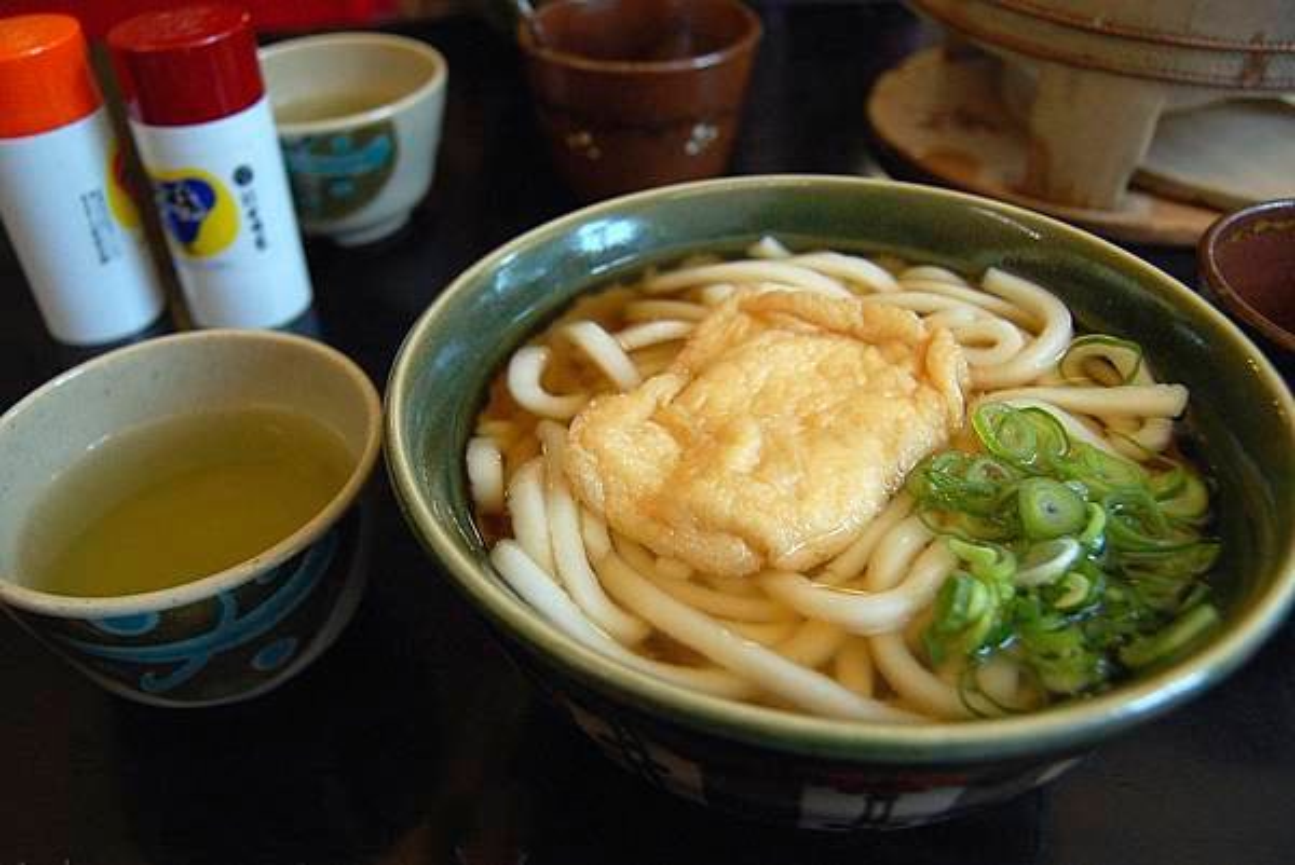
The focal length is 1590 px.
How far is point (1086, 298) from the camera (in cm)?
35.0
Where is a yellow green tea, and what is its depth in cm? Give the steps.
Position in the image: (182, 499)
Opposite edges: (22, 555), (342, 447)
Span in pixels = √((342 − 22)² + (555 − 447)²) = 338 px
Actual span ≈ 7.6 cm
Distance = focal length × actual span ÷ span in pixels = 1590 × 7.6 ÷ 338 = 35.8 cm
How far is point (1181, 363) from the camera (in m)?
0.329
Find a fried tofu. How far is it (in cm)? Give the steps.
Position in the image: (769, 430)
Opposite edges: (588, 503), (963, 361)
Span in pixels = √((963 − 588)² + (503 − 361)²) = 401 px
Actual span ≈ 8.2 cm
Distance = focal length × actual span ÷ span in pixels = 1590 × 8.2 ÷ 401 = 32.5 cm
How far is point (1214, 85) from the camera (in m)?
0.418
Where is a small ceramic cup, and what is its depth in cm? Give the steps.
Position in the image: (357, 128)
Opposite edges: (350, 33), (363, 242)
Span in pixels = √((363 − 350)² + (242 − 33)²) = 209 px
Actual span ≈ 6.3 cm
Distance = focal length × actual span ÷ span in pixels = 1590 × 6.3 ÷ 209 = 47.9 cm
